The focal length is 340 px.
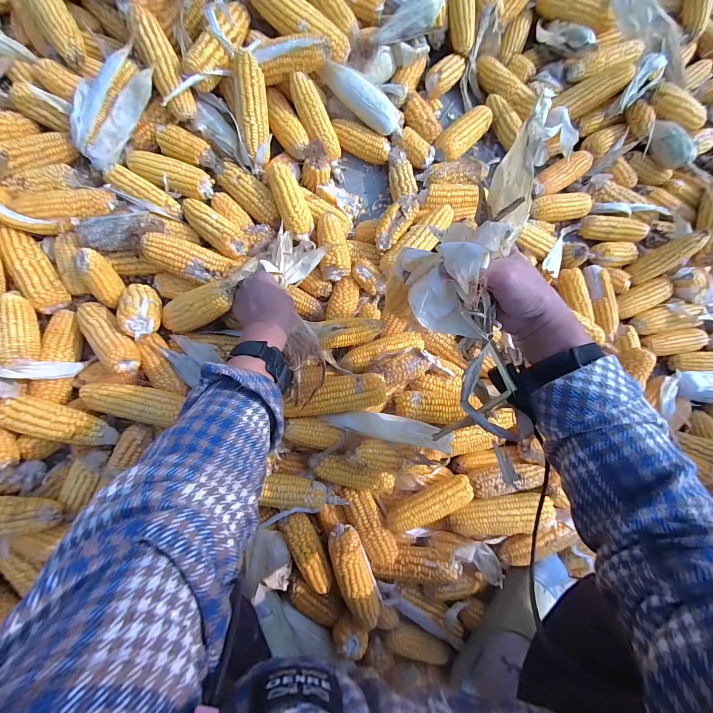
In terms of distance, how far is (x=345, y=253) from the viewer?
21.45 inches

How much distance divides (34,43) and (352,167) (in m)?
0.582

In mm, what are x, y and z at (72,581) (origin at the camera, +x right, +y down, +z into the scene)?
(-164, 130, 196)

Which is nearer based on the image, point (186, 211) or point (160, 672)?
point (160, 672)

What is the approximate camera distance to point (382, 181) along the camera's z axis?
65.3 cm

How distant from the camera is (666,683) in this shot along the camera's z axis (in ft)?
0.652

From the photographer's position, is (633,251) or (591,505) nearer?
(591,505)

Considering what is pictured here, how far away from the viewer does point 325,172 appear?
1.948ft

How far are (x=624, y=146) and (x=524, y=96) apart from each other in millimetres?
228

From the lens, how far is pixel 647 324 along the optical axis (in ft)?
2.143

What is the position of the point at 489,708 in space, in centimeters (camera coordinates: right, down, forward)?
(8.6, 22.6, 21.7)

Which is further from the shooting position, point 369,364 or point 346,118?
point 346,118

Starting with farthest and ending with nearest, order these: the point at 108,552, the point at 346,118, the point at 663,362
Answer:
1. the point at 663,362
2. the point at 346,118
3. the point at 108,552

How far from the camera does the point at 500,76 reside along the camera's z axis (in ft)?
2.211

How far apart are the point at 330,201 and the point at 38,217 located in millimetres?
449

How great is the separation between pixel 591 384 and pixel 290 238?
440mm

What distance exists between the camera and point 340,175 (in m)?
0.636

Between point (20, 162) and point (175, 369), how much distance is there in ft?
1.364

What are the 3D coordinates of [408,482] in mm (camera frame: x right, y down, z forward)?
(82, 197, 529)

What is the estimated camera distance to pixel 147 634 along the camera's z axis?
0.171 metres

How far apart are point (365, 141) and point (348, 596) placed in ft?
2.446

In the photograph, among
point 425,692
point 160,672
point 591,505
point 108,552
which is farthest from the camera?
point 591,505

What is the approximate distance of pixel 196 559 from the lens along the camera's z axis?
20.6 centimetres
